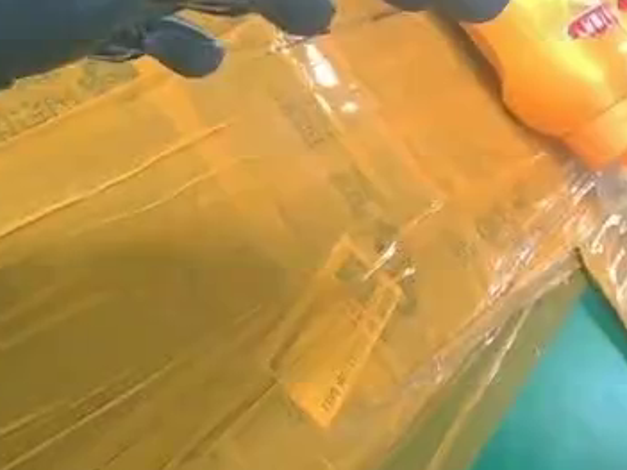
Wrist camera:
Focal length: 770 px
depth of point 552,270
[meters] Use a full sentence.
The camera sees point 552,270 at a depth of 0.396 meters.

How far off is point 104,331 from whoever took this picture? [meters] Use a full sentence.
Point 104,331 lies at roughly 0.234 meters from the camera.

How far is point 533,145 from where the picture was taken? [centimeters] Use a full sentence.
Point 533,145 sits 43.5 centimeters from the camera.

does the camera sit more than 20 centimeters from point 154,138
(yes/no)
Yes.

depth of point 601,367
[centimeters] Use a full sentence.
The camera sees point 601,367 at a depth of 39.1 centimeters.

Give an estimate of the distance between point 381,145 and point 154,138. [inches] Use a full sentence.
In the real scene, point 381,145 and point 154,138 are separated by 4.6 inches, point to point.

